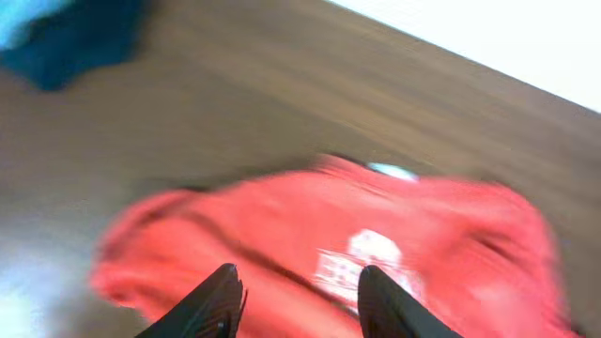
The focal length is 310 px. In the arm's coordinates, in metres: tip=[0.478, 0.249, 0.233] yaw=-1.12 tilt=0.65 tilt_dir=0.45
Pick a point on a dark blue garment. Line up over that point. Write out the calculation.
Dark blue garment: pixel (84, 38)
Spot straight below the gripper: (299, 249)
Error right in the picture ~ -0.255 m
Error up in the picture ~ 0.240 m
Picture right, in the arm's axes = (cos(yaw), sin(yaw)) = (cos(-1.12), sin(-1.12)) = (0.436, -0.900)
Picture up, in the arm's axes = (-sin(yaw), cos(yaw)) = (0.900, 0.436)
Move = error right * picture right + error up * picture up = -0.255 * (0.436, -0.900) + 0.240 * (0.900, 0.436) = (0.105, 0.334) m
Target = tip + move = (0.478, 0.249) + (0.105, 0.334) = (0.583, 0.583) m
Distance to move = sqrt(0.105**2 + 0.334**2) = 0.350 m
Lined up to begin with (within 0.02 m)? 0.350 >= 0.02, so no
